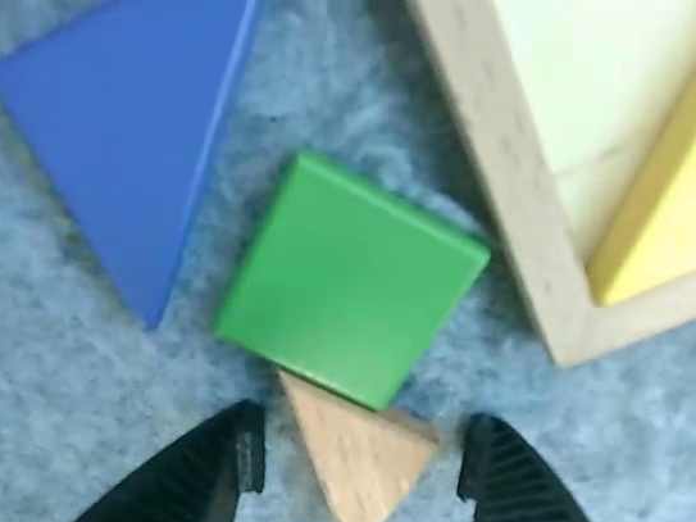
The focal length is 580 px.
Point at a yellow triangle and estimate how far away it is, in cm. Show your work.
Position in the image: (369, 455)
Endpoints: (314, 466), (426, 424)
Apparent span = √((426 - 314)² + (466 - 424)²) = 120 px
True span ≈ 2.3 cm
Depth = focal length × true span / apparent span = 580 × 2.3 / 120 = 11.1 cm
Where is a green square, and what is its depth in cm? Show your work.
Position in the image: (350, 281)
Endpoints: (255, 238), (436, 329)
Apparent span = √((436 - 255)² + (329 - 238)²) = 203 px
True span ≈ 3.4 cm
Depth = focal length × true span / apparent span = 580 × 3.4 / 203 = 9.7 cm
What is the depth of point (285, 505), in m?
0.127
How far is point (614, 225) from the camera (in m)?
0.094
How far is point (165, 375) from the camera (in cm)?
11.4
